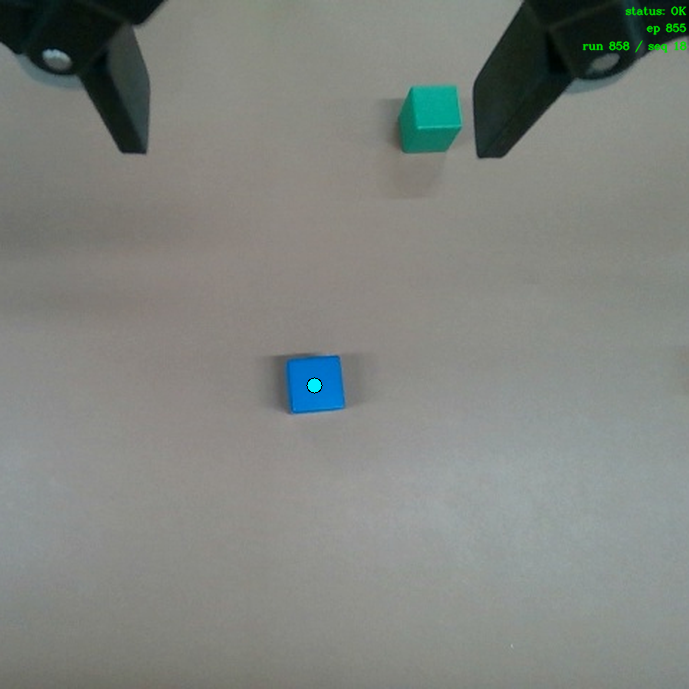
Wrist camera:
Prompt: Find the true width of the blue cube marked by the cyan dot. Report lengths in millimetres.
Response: In reality, the blue cube marked by the cyan dot is 52 mm wide.

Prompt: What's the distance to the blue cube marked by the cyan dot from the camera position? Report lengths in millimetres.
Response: The z-distance from the camera to the blue cube marked by the cyan dot is 516 mm.

